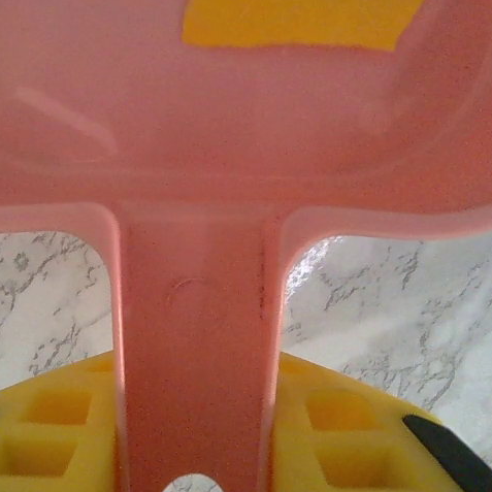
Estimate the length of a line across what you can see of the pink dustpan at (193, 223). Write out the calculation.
Real span ≈ 8.4 cm
Opposite edges: (193, 47), (193, 471)
Span in pixels = 471 − 47 = 424 px
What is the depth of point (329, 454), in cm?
5.8
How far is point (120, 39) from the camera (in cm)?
8.9
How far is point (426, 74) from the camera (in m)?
0.089
